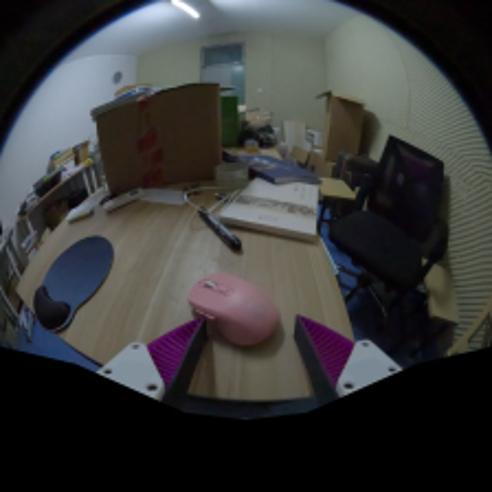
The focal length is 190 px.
distance from the wooden table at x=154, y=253 to the pink mouse at x=236, y=310? About 0.199 m, straight-line.
In terms of distance to the camera, which is greater: the wooden table or the pink mouse? The wooden table sits farther back.
Give your best guess for how wide the pink mouse is. It measures about 0.057 m.
